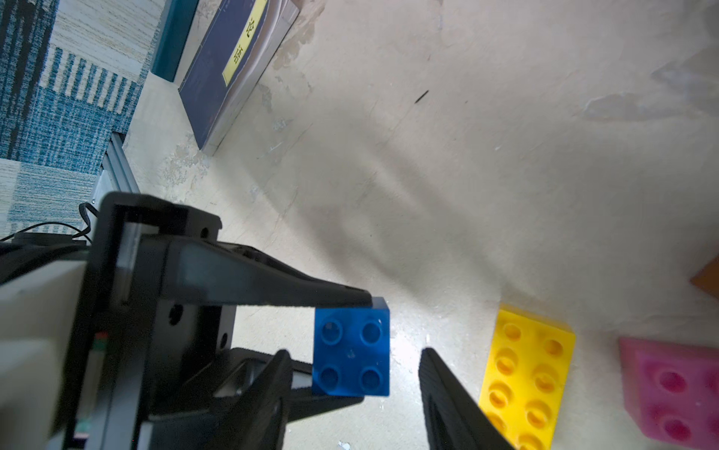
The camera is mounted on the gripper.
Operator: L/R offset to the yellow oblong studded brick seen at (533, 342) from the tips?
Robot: Right: 8.6 cm
